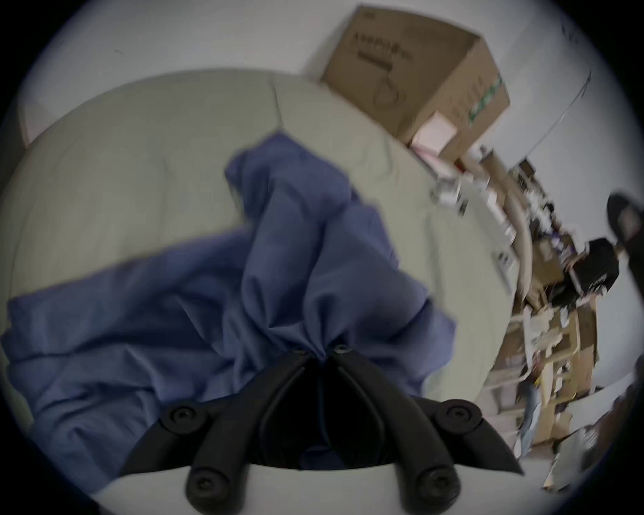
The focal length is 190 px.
Estimate the camera's range to the spot at (373, 197).
26.3 centimeters
Can you tell how far the spot at (268, 401) is from the camera?
5.3 centimeters
The spot at (348, 140) and the spot at (444, 379): which is further from the camera?
The spot at (348, 140)
Which one is farther, camera-wise: the spot at (237, 219) or the spot at (176, 383)?
The spot at (237, 219)
What's the camera depth reading for the spot at (371, 390)?
5.8 centimeters
